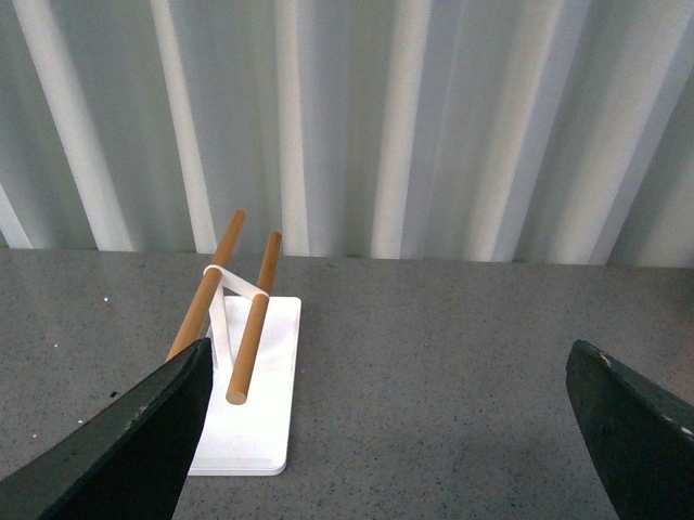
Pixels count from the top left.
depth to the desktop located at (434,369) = 49 cm.
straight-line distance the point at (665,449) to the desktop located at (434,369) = 43 cm.
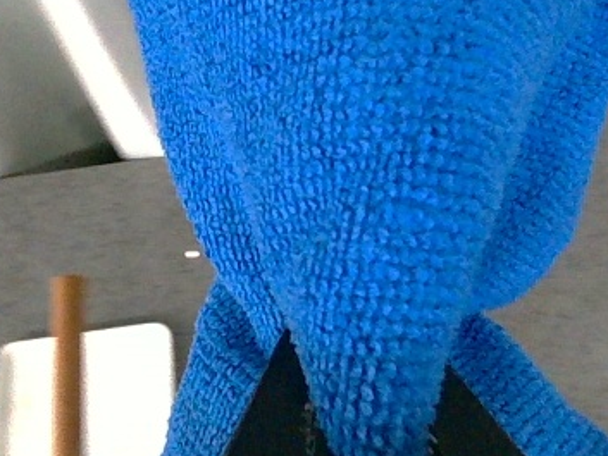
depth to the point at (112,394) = 41 cm.
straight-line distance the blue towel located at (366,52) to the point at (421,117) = 1 cm.
